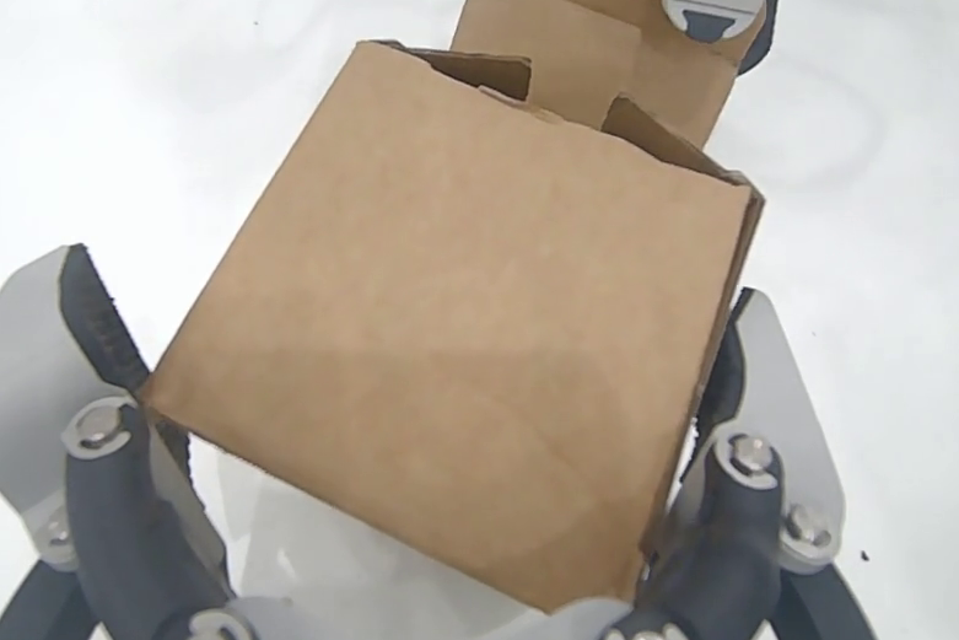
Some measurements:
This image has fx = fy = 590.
The cardboard at (463, 316) is approximately 8 cm in width.
Seen from the camera, the cardboard at (463, 316) lies at a depth of 10 cm.
